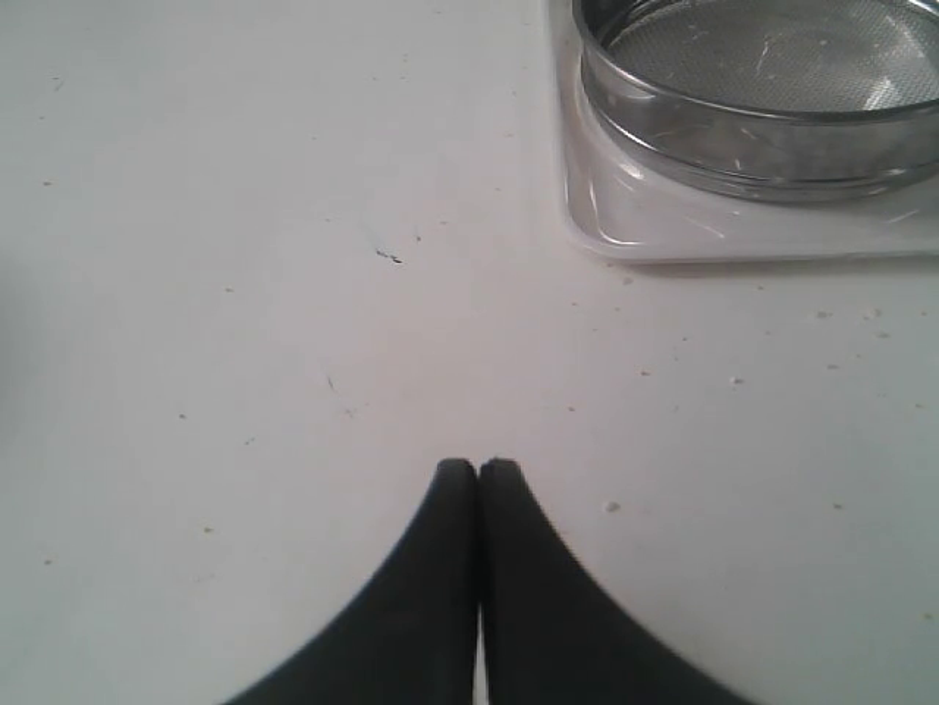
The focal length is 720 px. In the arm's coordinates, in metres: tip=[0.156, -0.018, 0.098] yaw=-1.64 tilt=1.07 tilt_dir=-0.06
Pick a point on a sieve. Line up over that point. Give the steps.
Sieve: at (741, 91)
Where the gripper would land: (478, 686)
Offset right in the picture: about 0.141 m
Offset up in the picture: about 0.283 m
Picture right, in the arm's axes = (cos(yaw), sin(yaw)) = (cos(-1.64), sin(-1.64)) = (-0.069, -0.998)
Picture up, in the arm's axes = (-sin(yaw), cos(yaw)) = (0.998, -0.069)
Move = offset right * picture right + offset up * picture up = 0.141 * (-0.069, -0.998) + 0.283 * (0.998, -0.069) = (0.273, -0.160) m
Goal = tip + move = (0.156, -0.018) + (0.273, -0.160) = (0.429, -0.178) m
Length of the move = sqrt(0.273^2 + (-0.160)^2) = 0.316 m
Already lined up (within 0.02 m)? 0.316 >= 0.02, so no
